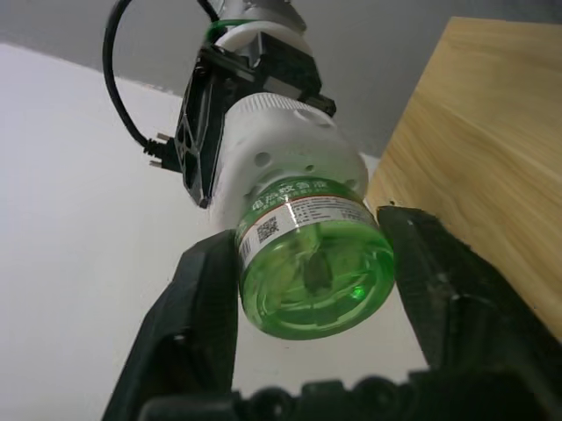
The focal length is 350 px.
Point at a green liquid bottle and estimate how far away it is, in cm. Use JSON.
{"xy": [335, 239], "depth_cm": 8.4}
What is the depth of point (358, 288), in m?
0.095
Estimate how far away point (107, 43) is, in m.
0.180
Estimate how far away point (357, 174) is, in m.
0.121
